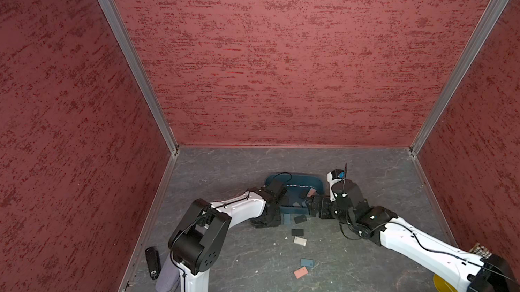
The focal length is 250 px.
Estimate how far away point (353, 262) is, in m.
0.883
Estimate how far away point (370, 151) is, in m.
1.229
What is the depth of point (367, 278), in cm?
85.1
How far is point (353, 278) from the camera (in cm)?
85.1
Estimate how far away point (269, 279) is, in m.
0.846
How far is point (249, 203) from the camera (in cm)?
64.9
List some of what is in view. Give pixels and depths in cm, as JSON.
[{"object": "pink eraser", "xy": [302, 271], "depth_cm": 85.4}, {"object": "cream white eraser", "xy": [299, 240], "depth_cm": 92.7}]
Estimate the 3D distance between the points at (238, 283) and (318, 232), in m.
0.338
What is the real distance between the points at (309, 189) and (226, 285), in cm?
48.3
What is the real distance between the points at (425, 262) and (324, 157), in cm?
74.7
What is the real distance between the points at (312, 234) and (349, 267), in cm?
17.2
